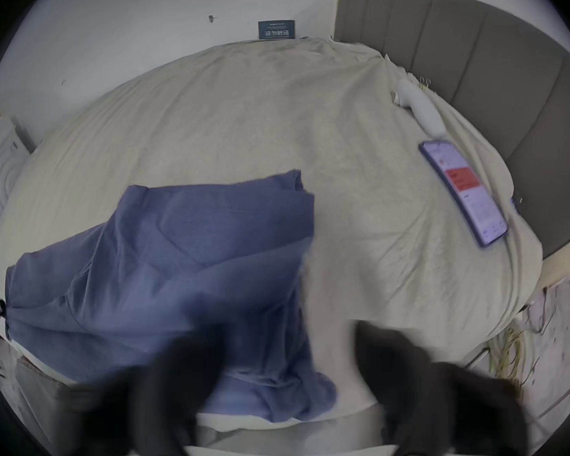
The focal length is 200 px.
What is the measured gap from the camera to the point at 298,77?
0.952 feet

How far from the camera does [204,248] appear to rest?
0.189 m

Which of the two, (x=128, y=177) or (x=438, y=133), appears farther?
(x=438, y=133)

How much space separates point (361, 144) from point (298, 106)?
0.106 metres

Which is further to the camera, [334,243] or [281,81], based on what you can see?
[281,81]

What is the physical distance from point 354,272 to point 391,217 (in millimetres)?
67

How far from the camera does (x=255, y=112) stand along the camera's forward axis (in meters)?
0.238

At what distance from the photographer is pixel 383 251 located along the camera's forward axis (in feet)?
0.498

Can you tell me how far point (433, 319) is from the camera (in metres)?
0.124

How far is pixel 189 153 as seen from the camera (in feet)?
0.680

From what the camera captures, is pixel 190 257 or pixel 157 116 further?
pixel 157 116

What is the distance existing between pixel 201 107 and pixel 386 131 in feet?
0.907

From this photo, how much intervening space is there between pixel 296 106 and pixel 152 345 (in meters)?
0.341

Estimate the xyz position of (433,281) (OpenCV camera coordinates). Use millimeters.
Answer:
(133, 47, 138)

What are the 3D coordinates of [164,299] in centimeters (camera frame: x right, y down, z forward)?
(-12.2, 7.1, 16.7)

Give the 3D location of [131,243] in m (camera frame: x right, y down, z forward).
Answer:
(-0.186, 0.017, 0.191)

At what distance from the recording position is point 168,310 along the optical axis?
0.163m

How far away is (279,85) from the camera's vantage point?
275 millimetres

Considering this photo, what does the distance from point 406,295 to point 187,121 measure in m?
0.340

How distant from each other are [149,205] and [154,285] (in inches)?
3.95

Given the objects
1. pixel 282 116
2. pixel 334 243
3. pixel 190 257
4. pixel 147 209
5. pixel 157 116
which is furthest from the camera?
pixel 157 116

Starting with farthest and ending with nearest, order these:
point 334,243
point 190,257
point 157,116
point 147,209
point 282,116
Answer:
point 157,116 > point 282,116 > point 147,209 > point 190,257 > point 334,243

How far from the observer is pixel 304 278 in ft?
0.474
